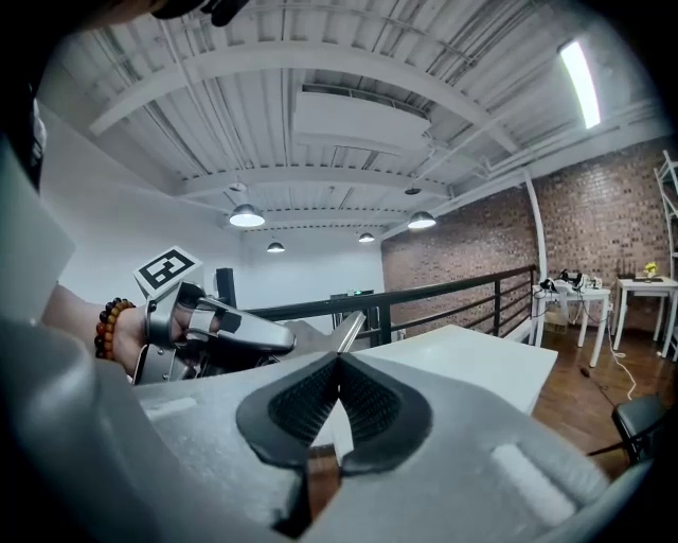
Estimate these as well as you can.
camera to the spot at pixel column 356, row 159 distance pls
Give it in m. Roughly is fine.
2.4
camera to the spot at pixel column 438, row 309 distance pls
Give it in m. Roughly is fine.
4.1
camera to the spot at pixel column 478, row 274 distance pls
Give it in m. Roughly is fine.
2.8
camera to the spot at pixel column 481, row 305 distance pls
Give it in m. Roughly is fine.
2.8
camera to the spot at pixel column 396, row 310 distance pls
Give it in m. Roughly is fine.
6.2
